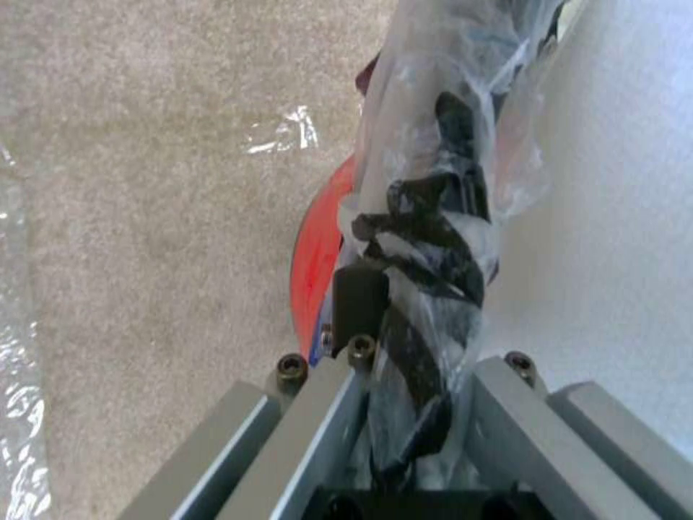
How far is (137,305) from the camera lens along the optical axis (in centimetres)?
35.6

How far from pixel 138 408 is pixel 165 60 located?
11.23 inches

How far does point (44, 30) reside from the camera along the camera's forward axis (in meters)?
0.36

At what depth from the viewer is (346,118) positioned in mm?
473

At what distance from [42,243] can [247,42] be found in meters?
0.27

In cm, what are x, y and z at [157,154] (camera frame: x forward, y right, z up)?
(38.1, -20.4, 8.7)

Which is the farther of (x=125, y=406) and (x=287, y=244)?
(x=287, y=244)

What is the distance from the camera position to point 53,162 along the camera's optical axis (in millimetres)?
346

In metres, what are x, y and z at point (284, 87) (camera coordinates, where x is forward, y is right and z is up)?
(0.445, -0.077, 0.164)

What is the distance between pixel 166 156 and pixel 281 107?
141mm

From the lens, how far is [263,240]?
410 mm

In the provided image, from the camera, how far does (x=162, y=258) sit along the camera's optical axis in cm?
37.0

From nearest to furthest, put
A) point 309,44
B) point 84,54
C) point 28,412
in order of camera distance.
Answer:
1. point 28,412
2. point 84,54
3. point 309,44

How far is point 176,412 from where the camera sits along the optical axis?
36.1 centimetres

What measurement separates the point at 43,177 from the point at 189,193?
132 millimetres

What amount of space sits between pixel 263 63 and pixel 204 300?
231 mm

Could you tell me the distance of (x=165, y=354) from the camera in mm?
361

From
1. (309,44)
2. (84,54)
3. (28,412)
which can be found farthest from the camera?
(309,44)

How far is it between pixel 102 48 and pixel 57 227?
15.3cm

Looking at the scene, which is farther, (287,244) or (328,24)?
(328,24)

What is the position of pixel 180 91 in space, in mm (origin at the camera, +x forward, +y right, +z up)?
(398, -188, 144)

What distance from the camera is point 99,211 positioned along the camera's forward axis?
0.35m
